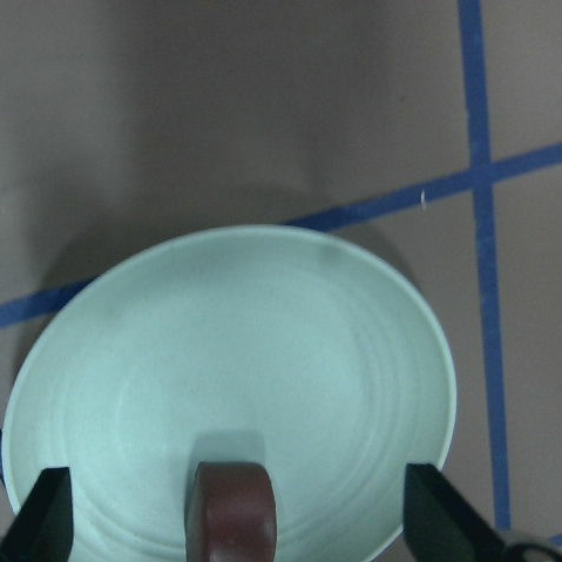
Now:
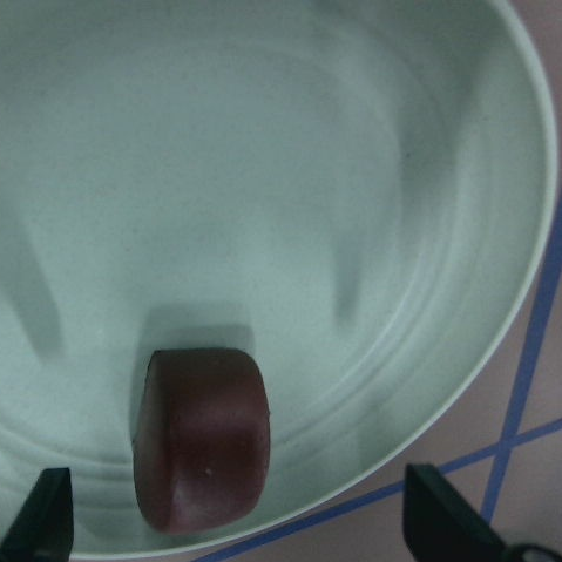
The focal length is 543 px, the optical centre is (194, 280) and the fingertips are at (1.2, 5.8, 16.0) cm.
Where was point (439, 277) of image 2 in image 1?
[396, 413]
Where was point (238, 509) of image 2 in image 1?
out of view
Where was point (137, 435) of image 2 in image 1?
[188, 522]
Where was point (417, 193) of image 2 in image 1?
[368, 356]
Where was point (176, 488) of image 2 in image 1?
[211, 555]
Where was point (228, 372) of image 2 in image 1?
[247, 478]
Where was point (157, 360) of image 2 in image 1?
[201, 469]
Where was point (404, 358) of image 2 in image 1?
[383, 474]
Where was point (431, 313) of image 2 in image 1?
[396, 440]
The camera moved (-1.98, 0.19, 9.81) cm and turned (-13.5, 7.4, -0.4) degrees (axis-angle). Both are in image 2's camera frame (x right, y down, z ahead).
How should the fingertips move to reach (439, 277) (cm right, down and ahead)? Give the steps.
In image 1: (396, 413)
Lens distortion: small
With the camera's turn undone = (396, 413) rotated by (13.5, -7.4, 0.4) degrees = (314, 281)
Disparity in x = 314 - 439 = -125 px
Pixels from centre = 314 - 194 = 120 px
Depth = (focal length * move right - pixels from centre * move ahead) / disparity = (543 * (-1.98) - 120 * 9.81) / (-125) = (-1075.14 - 1177.2) / (-125) = -2252.34 / (-125) = 18.0 cm
Right of the camera = (x - centre x) * depth / focal length = (439 - 194) * 18.0 / 543 = 8.1 cm
Down from the camera = (y - centre y) * depth / focal length = (277 - 280) * 18.0 / 543 = -0.1 cm
From the fingertips = (right, down, depth) - fingertips = (8.1, -0.1, 18.0) - (1.2, 5.8, 16.0) = (6.9, -5.9, 2.0) cm
If I closed now, would that point be between the fingertips? no
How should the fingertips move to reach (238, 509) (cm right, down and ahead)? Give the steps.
In image 1: out of view, so can't triangulate
Depth by eye ~ 16.6 cm
Right of the camera = (x - centre x) * depth / focal length = (238 - 194) * 16.6 / 543 = 1.3 cm
Down from the camera = (y - centre y) * depth / focal length = (509 - 280) * 16.6 / 543 = 7.0 cm
From the fingertips = (right, down, depth) - fingertips = (1.3, 7.0, 16.6) - (1.2, 5.8, 16.0) = (0.1, 1.2, 0.6) cm
If I closed now, would that point be between the fingertips? maybe
